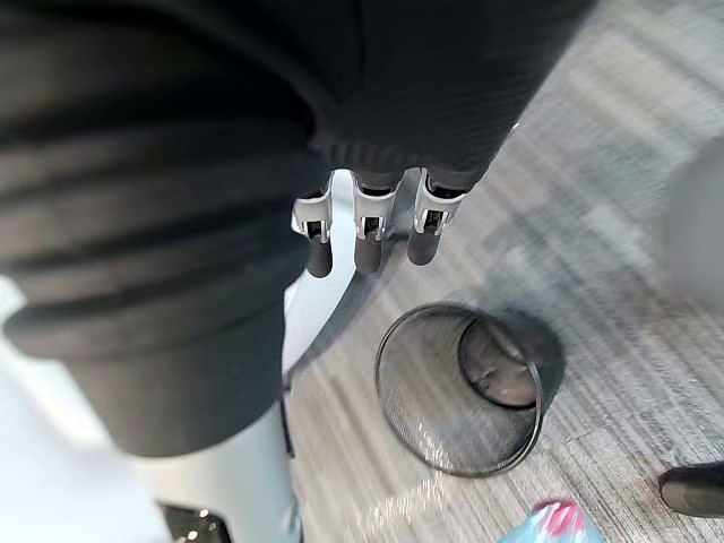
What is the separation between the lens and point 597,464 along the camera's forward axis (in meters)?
0.51

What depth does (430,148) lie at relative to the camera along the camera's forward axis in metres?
0.08

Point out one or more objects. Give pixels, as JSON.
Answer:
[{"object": "small black mesh bin", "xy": [414, 385]}]

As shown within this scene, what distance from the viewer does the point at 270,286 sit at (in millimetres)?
64

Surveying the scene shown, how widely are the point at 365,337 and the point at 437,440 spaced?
261mm

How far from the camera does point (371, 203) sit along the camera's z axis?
0.454ft

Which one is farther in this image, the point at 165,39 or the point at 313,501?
the point at 313,501

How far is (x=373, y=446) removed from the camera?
0.79m

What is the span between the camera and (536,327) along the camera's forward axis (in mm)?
553

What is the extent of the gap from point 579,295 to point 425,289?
260 millimetres

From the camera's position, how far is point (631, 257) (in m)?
0.48

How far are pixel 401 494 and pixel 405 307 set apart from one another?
41.1 cm

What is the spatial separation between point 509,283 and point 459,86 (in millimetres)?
576

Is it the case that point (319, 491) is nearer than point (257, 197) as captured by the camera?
No

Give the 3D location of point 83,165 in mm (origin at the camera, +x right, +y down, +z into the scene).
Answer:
(-34, -15, 43)

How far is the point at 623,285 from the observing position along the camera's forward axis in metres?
0.49

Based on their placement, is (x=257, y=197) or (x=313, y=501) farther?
(x=313, y=501)

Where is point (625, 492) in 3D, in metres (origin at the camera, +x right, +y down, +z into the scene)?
(0.396, 0.299, 0.489)
